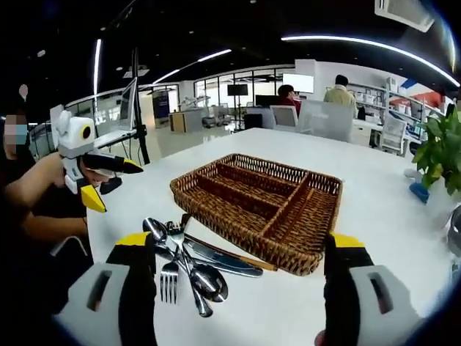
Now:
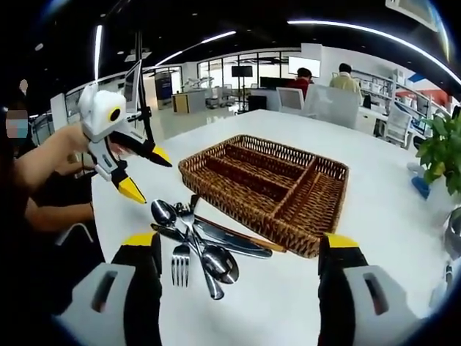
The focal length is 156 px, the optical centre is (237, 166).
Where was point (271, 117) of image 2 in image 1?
[265, 135]
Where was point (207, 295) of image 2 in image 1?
[196, 313]
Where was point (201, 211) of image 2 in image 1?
[192, 230]
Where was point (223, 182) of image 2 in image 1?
[214, 202]
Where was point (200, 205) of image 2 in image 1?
[191, 224]
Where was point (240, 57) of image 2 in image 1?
[235, 76]
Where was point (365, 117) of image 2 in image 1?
[360, 129]
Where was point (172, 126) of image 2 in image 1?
[169, 145]
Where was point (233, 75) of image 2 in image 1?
[229, 93]
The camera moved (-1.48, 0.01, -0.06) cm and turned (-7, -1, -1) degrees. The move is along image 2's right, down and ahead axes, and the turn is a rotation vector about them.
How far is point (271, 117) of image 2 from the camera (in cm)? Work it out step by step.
In image 1: (265, 135)
Lens distortion: small
With the camera's turn undone = (265, 135) rotated by (7, 1, 1) degrees = (270, 115)
Disparity in y = 115 - 117 = -2 px, too small to triangulate
Estimated depth ≈ 94.4 cm
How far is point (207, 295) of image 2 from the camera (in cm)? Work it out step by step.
In image 1: (196, 313)
Lens distortion: too large to triangulate
Estimated depth ≈ 14.8 cm
